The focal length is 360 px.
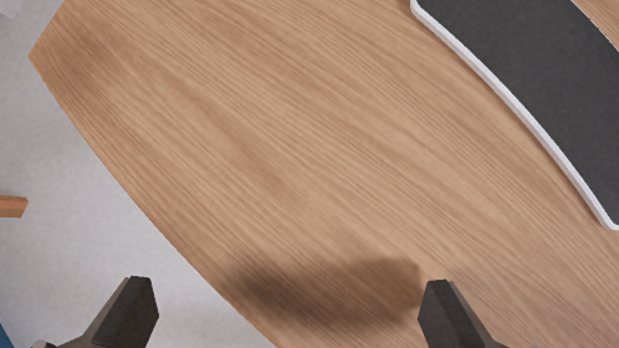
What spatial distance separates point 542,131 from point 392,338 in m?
0.106

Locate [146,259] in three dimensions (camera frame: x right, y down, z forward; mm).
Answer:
(-587, 312, 1167)

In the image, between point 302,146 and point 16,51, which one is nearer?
point 302,146

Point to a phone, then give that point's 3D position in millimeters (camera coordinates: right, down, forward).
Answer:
[551,73], at (105, -42, 125)

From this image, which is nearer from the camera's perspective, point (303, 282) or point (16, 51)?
point (303, 282)

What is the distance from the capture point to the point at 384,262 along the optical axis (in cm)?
13.9

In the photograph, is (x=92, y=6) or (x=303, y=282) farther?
(x=92, y=6)

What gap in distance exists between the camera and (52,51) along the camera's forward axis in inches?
7.37

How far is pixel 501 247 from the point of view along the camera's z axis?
13.1 cm

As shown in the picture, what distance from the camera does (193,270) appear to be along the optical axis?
113.0cm

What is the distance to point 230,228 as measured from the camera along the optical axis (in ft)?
0.498

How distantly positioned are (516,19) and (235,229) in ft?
0.516

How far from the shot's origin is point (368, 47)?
14.9 centimetres

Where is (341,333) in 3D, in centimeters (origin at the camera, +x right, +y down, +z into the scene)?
(1.4, 6.7, 13.9)

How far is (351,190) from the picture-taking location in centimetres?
14.5

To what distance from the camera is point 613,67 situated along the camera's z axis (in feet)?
0.391

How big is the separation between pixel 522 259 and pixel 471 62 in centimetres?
8.5

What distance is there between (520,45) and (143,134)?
0.600 ft
